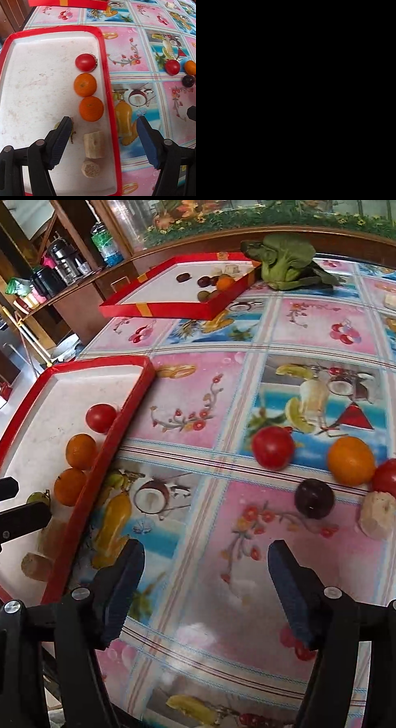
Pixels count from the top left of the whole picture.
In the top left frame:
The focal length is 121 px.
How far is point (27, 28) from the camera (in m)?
0.234
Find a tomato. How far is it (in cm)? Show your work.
Location: (85, 62)
Endpoints: (74, 62), (97, 62)
Size in pixels = 97 - 74 = 23 px
Physical size ≈ 3.5 cm
Distance = focal length * physical size / size in pixels = 121 * 3.5 / 23 = 18.4 cm
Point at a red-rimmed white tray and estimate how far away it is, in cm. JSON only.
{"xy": [31, 85], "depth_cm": 18.1}
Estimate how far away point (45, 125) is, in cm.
16.0
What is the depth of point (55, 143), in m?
0.075
